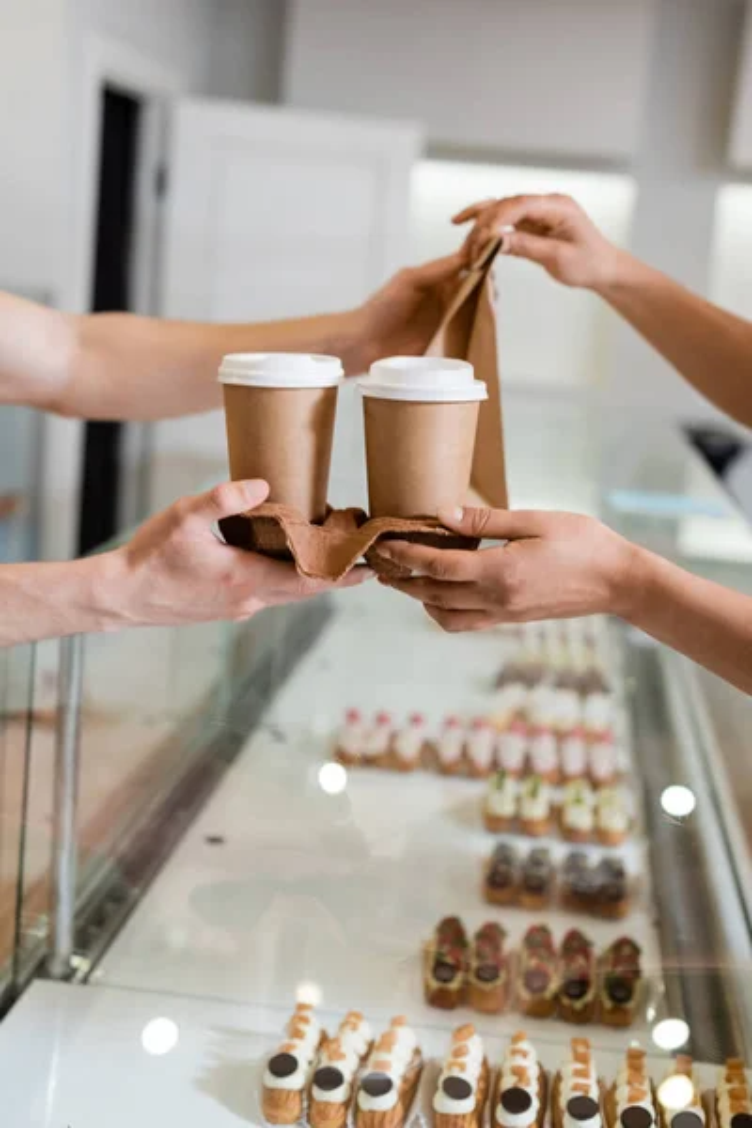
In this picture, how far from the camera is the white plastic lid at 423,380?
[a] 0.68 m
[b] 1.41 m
[b]
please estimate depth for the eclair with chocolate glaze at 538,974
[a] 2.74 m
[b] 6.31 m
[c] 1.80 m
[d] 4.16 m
[c]
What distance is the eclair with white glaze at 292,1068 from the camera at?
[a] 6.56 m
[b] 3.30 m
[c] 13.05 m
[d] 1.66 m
[d]
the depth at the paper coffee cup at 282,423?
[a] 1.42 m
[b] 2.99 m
[a]
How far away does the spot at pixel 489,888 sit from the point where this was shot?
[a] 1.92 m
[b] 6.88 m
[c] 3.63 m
[a]
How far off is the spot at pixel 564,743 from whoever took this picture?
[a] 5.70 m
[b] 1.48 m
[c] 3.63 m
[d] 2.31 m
[d]
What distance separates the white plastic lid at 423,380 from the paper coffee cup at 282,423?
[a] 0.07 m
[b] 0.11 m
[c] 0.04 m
[b]
